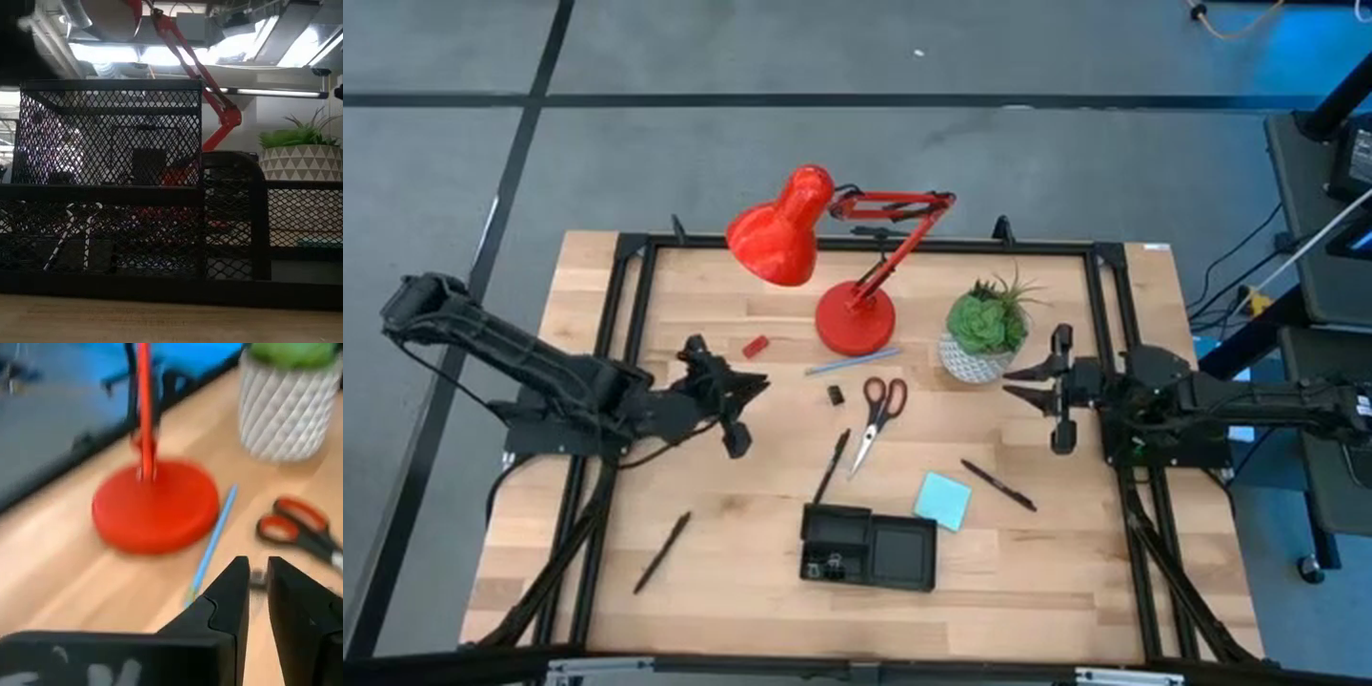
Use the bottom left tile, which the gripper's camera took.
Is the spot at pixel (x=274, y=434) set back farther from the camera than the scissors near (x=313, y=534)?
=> yes
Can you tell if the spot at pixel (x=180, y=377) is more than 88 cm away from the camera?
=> no
